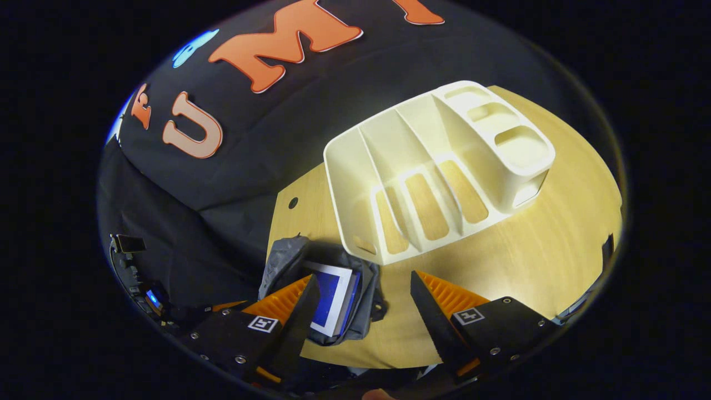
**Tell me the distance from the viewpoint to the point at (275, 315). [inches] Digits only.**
3.1

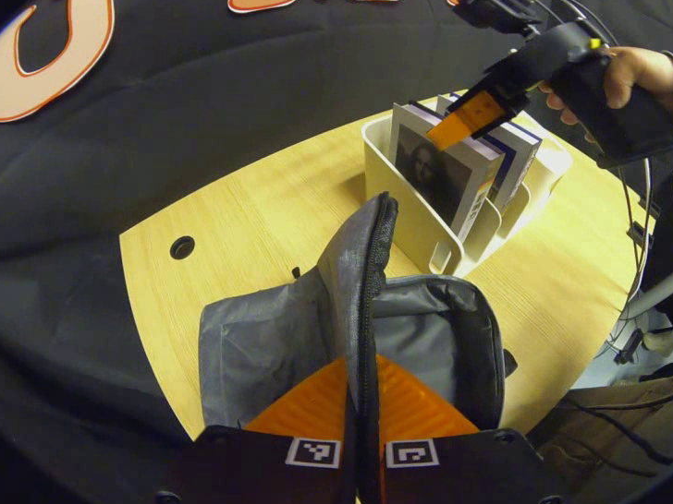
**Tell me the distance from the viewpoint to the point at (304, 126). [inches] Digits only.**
24.9

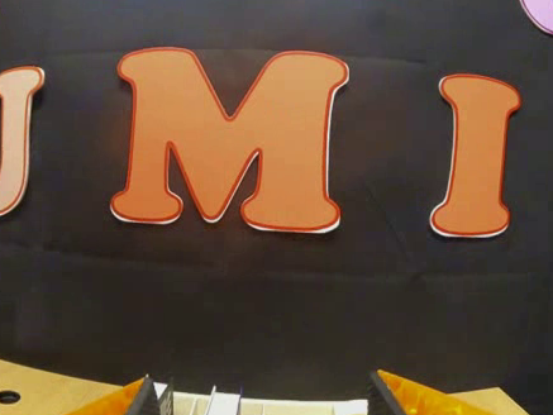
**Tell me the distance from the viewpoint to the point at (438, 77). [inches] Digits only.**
22.8

